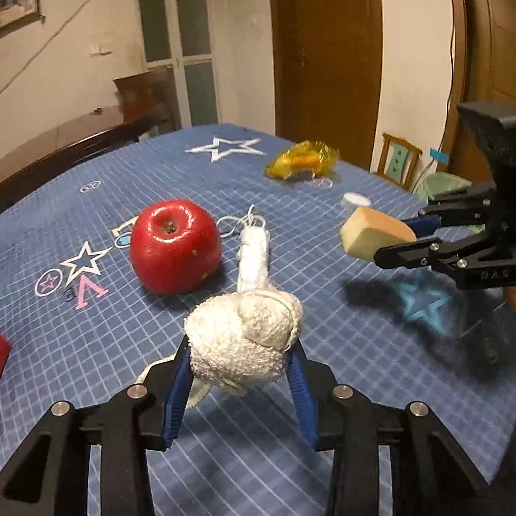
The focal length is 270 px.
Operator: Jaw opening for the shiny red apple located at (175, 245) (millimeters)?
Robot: Approximately 73 millimeters
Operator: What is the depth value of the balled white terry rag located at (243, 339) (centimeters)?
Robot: Approximately 8.7 centimeters
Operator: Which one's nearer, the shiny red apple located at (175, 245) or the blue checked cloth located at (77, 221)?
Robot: The shiny red apple
